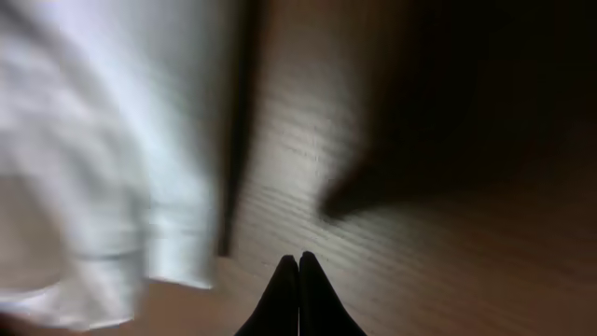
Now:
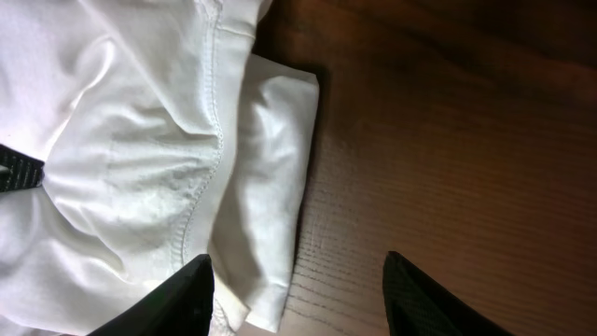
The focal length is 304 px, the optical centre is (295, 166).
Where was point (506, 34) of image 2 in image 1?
out of view
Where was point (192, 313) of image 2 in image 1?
on the gripper
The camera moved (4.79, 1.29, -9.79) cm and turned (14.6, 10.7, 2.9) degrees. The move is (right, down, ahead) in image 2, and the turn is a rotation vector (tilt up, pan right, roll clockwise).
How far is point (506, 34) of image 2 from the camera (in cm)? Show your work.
Same point in image 1: out of view, so can't triangulate
Depth by eye ≈ 15.5 cm
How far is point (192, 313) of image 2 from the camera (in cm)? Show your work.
Same point in image 1: it moves with the camera, so can't triangulate
Depth by eye ≈ 7.8 cm
